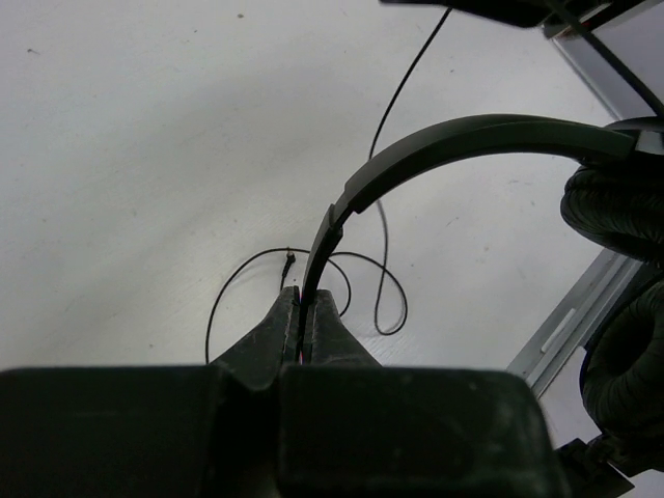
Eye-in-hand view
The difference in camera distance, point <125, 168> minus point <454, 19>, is -179 mm.
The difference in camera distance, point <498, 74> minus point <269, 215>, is 147 mm.
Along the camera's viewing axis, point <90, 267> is 339 mm out.
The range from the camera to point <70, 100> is 368 mm.
